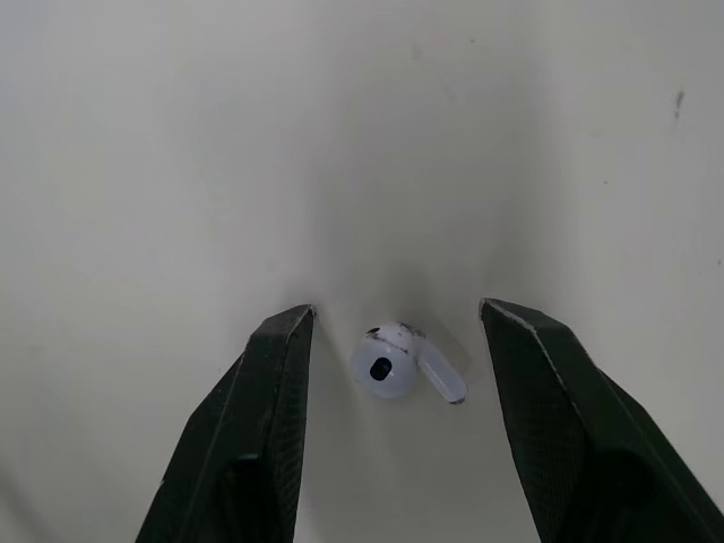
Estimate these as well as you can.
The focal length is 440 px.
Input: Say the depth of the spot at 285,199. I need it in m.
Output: approximately 0.098 m
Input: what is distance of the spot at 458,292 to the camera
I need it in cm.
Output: approximately 10.4 cm
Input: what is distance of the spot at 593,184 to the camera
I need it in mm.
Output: approximately 100 mm
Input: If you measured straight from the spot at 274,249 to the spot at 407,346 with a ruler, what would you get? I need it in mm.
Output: approximately 37 mm
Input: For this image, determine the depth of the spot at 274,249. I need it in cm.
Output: approximately 10.1 cm
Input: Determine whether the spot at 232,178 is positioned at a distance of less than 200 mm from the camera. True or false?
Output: true
